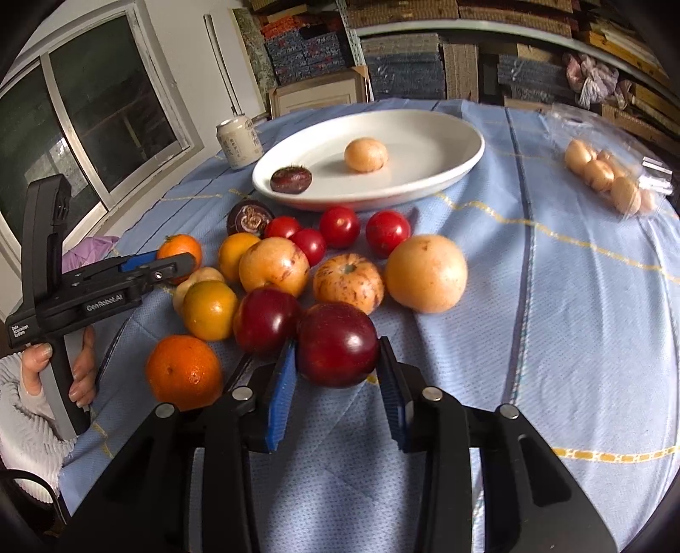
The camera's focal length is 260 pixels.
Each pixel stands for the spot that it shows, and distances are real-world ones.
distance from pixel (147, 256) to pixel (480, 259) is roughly 276 millimetres
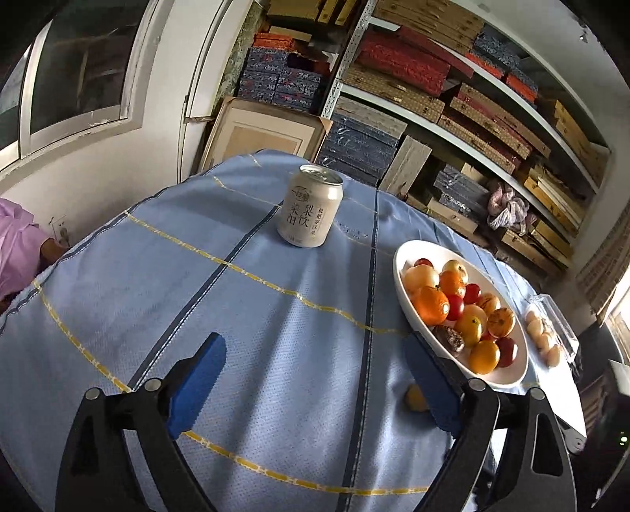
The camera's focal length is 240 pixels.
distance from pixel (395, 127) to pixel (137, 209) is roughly 1281 millimetres
